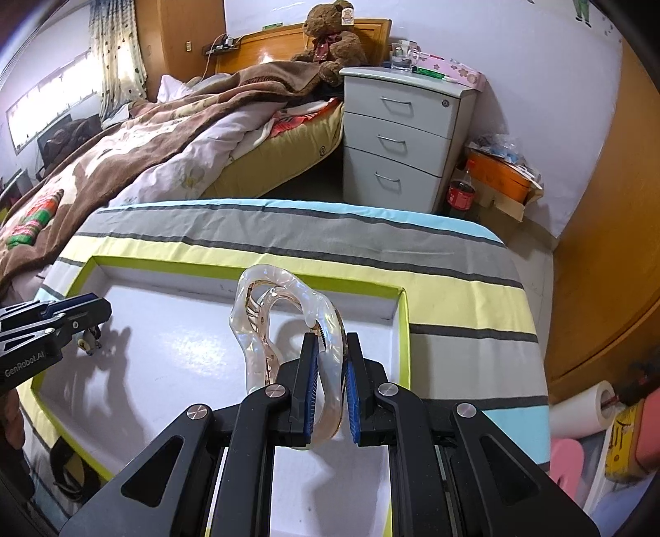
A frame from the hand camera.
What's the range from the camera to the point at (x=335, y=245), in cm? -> 20.7
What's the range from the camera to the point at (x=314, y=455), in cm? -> 11.2
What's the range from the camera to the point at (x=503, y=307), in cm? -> 16.6
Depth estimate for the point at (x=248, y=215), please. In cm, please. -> 23.3
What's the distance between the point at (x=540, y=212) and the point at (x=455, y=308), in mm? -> 1208
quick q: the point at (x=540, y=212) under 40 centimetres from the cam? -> no
